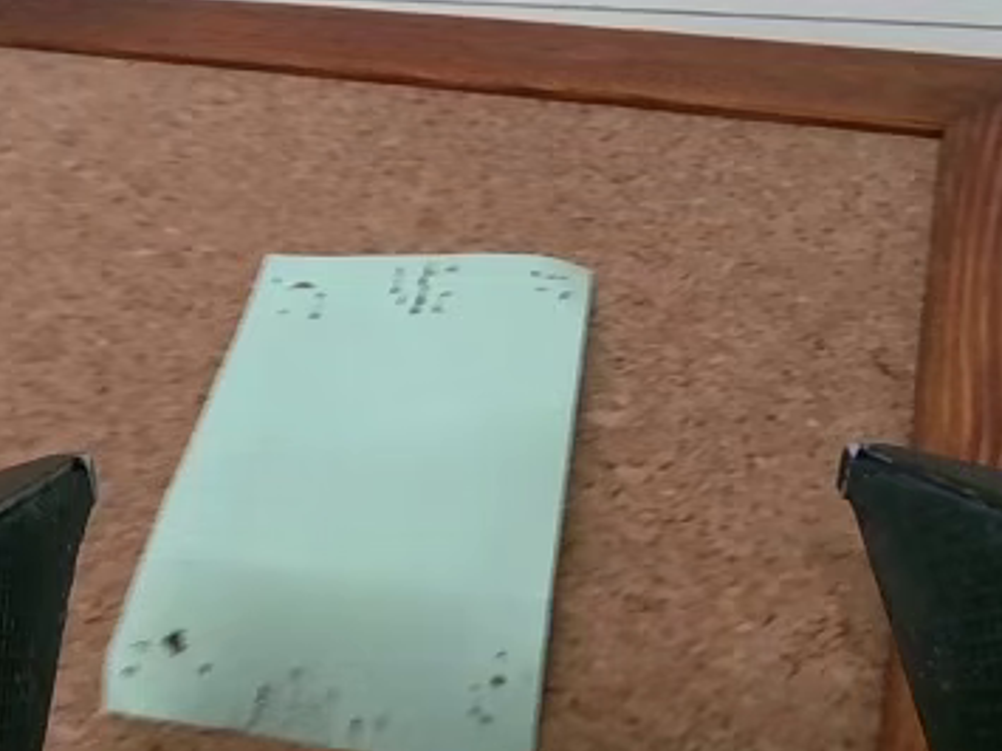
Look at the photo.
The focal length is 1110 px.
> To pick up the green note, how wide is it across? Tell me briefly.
Approximately 5.0cm.
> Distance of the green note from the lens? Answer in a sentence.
Its depth is about 13.8cm.
